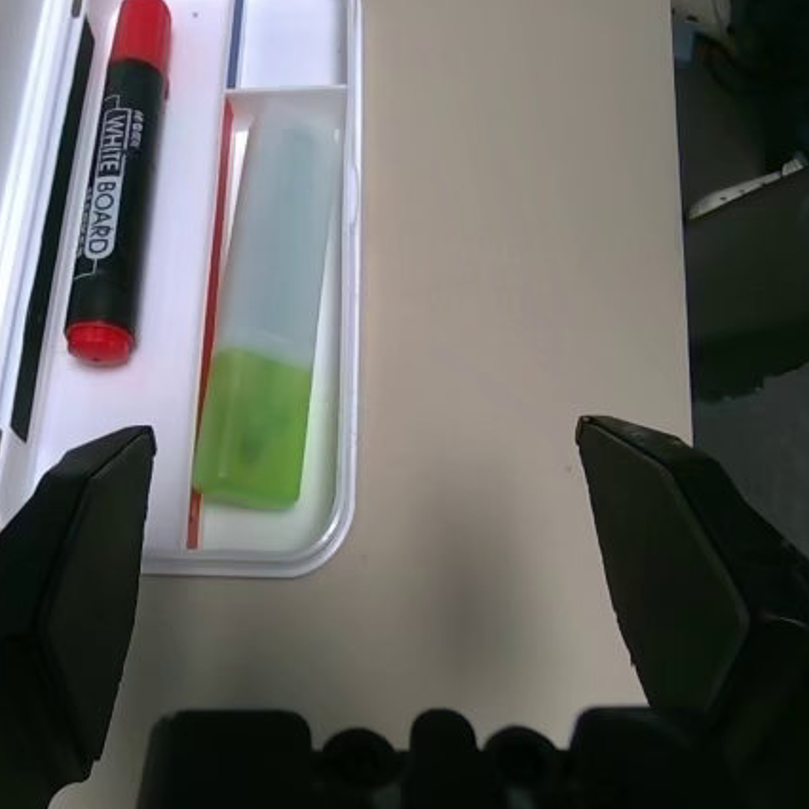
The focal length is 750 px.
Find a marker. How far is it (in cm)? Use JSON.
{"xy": [101, 323], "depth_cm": 19.1}
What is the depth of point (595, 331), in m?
0.204
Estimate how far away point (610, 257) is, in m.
0.211
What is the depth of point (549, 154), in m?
0.225
